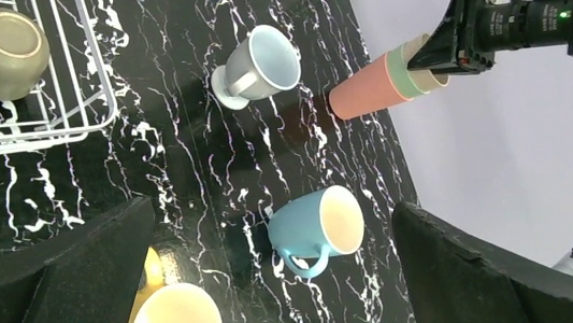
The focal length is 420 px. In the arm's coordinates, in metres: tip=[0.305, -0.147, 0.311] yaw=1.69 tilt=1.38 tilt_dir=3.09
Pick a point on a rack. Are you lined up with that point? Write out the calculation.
Rack: pixel (51, 112)
Spot straight below the gripper: (30, 292)
Error right in the image ≈ -0.024 m (as if seen from straight overhead; perspective puts the point's pixel right of the landing spot)
Error up in the image ≈ 0.165 m
Image right, in the arm's axes = (cos(yaw), sin(yaw)) = (cos(1.69), sin(1.69)) = (-0.119, 0.993)
Image up, in the arm's axes = (-sin(yaw), cos(yaw)) = (-0.993, -0.119)
Move = error right * image right + error up * image up = -0.024 * (-0.119, 0.993) + 0.165 * (-0.993, -0.119) = (-0.161, -0.043) m
New position = tip + move = (0.305, -0.147) + (-0.161, -0.043) = (0.144, -0.190) m
Distance to move = sqrt((-0.161)^2 + (-0.043)^2) = 0.167 m
Lined up (within 0.02 m)? 0.167 >= 0.02, so no
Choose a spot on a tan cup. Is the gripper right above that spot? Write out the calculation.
Tan cup: pixel (0, 47)
Spot straight below the gripper: (30, 292)
Error right in the image ≈ -0.082 m
Error up in the image ≈ 0.162 m
Image right, in the arm's axes = (cos(yaw), sin(yaw)) = (cos(1.69), sin(1.69)) = (-0.119, 0.993)
Image up, in the arm's axes = (-sin(yaw), cos(yaw)) = (-0.993, -0.119)
Move = error right * image right + error up * image up = -0.082 * (-0.119, 0.993) + 0.162 * (-0.993, -0.119) = (-0.151, -0.101) m
New position = tip + move = (0.305, -0.147) + (-0.151, -0.101) = (0.154, -0.248) m
Distance to move = sqrt((-0.151)^2 + (-0.101)^2) = 0.182 m
Lined up (within 0.02 m)? 0.182 >= 0.02, so no
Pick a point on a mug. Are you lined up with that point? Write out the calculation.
Mug: pixel (320, 227)
Spot straight below the gripper: (30, 292)
Error right in the image ≈ 0.253 m
Error up in the image ≈ 0.088 m
Image right, in the arm's axes = (cos(yaw), sin(yaw)) = (cos(1.69), sin(1.69)) = (-0.119, 0.993)
Image up, in the arm's axes = (-sin(yaw), cos(yaw)) = (-0.993, -0.119)
Move = error right * image right + error up * image up = 0.253 * (-0.119, 0.993) + 0.088 * (-0.993, -0.119) = (-0.117, 0.241) m
New position = tip + move = (0.305, -0.147) + (-0.117, 0.241) = (0.188, 0.094) m
Distance to move = sqrt((-0.117)^2 + 0.241^2) = 0.268 m
Lined up (within 0.02 m)? 0.268 >= 0.02, so no
